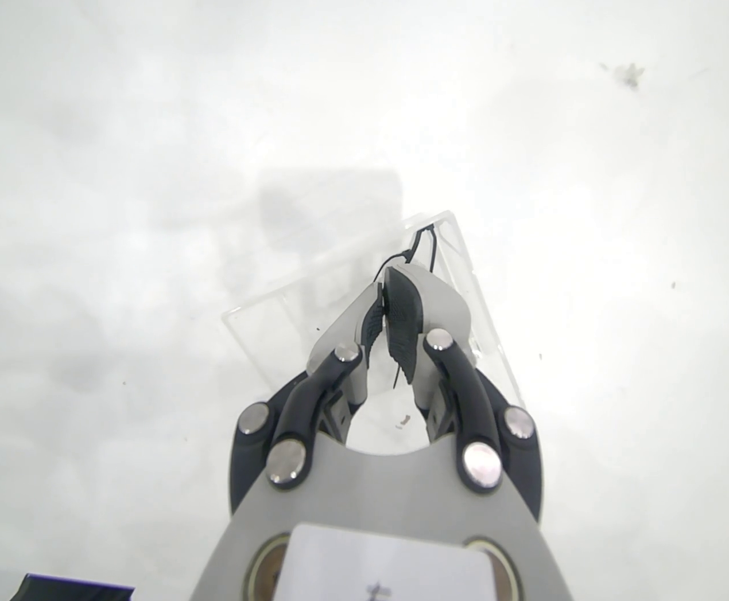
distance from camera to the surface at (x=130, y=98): 4.6 inches
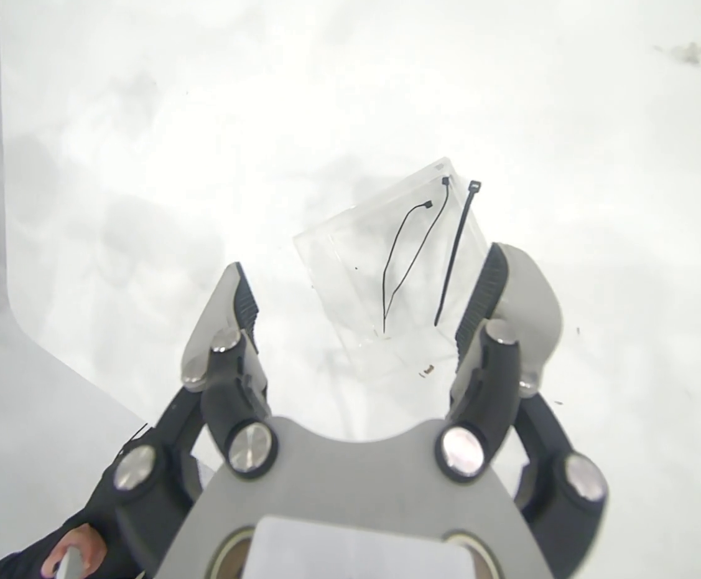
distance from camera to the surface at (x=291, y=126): 6.9 inches
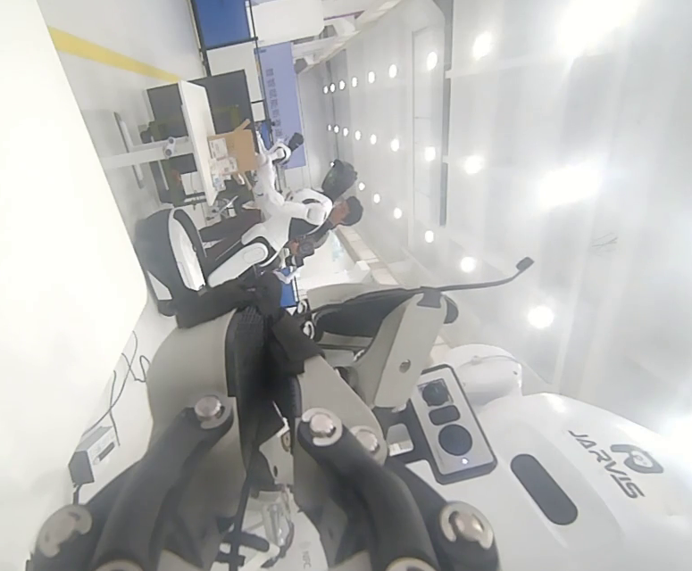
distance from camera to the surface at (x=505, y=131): 201.8 inches
